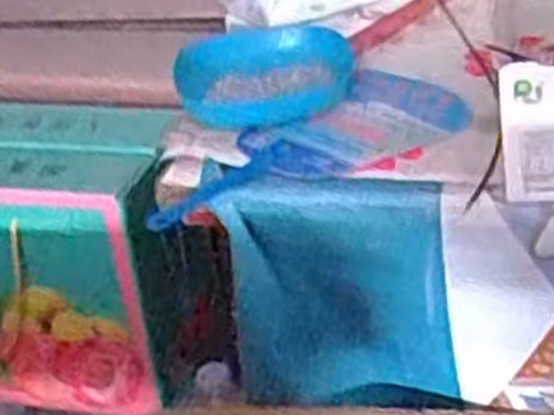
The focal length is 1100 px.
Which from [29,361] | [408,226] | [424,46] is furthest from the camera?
[29,361]

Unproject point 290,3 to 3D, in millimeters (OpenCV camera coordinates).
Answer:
(11, -170, 909)

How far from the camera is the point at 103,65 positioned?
3.564ft

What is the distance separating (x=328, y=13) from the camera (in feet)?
3.022

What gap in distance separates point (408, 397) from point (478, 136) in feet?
0.702

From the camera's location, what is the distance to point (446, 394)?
0.828m

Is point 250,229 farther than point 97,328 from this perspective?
No

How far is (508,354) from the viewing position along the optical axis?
0.776 meters

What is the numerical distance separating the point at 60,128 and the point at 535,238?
19.42 inches

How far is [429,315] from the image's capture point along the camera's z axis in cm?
77.8

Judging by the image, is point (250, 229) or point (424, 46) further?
point (424, 46)

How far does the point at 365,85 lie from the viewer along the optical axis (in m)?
0.840

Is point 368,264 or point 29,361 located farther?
point 29,361

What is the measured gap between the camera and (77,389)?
40.73 inches

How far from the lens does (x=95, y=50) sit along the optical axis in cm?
107.8

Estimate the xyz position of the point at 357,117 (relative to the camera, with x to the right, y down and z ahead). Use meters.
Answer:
(0.059, -0.066, 0.808)

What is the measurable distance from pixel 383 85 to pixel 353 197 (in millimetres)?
147

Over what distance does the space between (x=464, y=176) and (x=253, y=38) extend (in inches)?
9.95

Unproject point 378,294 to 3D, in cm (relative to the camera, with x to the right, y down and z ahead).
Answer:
(7.2, 6.1, 78.0)

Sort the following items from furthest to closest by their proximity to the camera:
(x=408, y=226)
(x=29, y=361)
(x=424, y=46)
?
(x=29, y=361), (x=424, y=46), (x=408, y=226)

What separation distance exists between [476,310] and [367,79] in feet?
0.664

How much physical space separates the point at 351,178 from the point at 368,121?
7.3 cm

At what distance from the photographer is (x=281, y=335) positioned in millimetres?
837
